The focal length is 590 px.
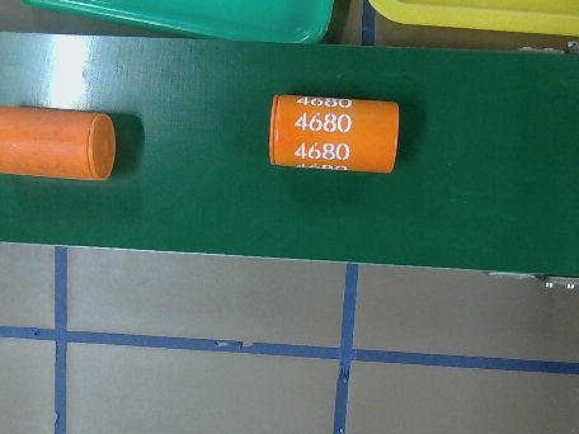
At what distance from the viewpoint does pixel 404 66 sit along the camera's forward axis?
0.406 m

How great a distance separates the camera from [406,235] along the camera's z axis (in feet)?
1.347

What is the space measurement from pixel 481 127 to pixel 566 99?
5.8 cm

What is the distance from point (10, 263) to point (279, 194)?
25.3cm

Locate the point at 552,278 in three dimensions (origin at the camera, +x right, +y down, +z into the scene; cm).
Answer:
(18.2, 4.3, 40.8)

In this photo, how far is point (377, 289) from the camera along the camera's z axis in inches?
19.19

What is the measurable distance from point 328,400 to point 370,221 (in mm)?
178

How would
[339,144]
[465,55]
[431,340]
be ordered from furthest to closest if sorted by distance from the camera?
[431,340] → [465,55] → [339,144]

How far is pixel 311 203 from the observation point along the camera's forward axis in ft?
1.356

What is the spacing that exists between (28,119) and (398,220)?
0.256m

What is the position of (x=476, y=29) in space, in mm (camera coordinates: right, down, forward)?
(137, -137, 440)

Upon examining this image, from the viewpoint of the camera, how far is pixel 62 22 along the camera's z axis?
0.484m

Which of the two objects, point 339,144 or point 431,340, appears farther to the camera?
point 431,340

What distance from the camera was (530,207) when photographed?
0.406 metres

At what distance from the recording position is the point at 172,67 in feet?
1.358

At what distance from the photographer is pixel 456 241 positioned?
40.9cm

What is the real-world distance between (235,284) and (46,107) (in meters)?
0.198

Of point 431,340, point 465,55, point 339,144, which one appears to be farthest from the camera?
point 431,340

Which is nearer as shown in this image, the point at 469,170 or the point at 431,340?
the point at 469,170

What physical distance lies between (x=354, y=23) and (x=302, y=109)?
0.439 ft

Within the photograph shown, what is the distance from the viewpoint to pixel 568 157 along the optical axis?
40.3 cm

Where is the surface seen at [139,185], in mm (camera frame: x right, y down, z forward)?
(-106, -22, 419)

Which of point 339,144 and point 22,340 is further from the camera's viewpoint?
point 22,340
